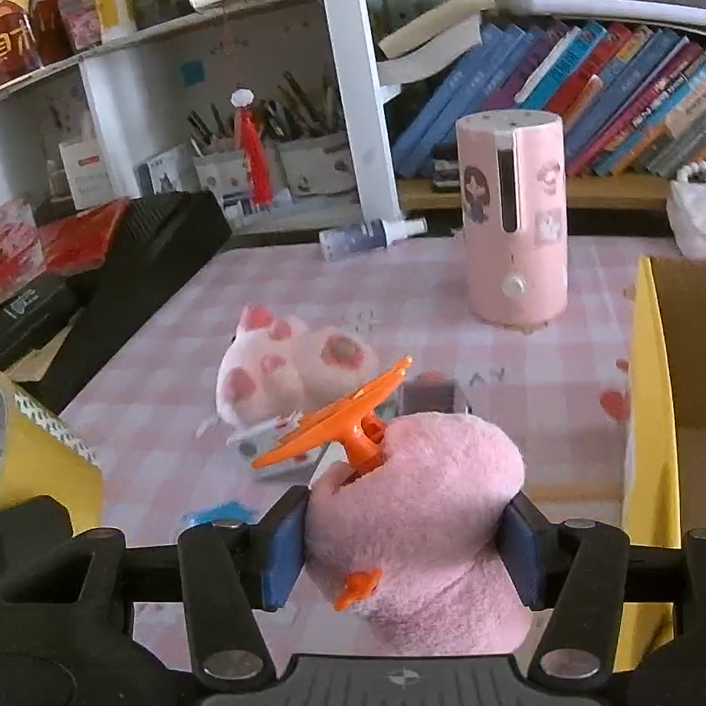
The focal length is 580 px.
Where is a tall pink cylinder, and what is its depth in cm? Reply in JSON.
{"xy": [517, 221], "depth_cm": 41.3}
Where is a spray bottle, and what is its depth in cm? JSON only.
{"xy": [372, 237], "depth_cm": 62.2}
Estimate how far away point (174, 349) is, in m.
0.518
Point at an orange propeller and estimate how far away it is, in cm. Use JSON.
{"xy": [361, 423], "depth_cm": 13.1}
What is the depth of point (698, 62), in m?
0.536
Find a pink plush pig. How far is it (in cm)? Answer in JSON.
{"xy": [284, 375], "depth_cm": 35.1}
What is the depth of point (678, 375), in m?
0.320
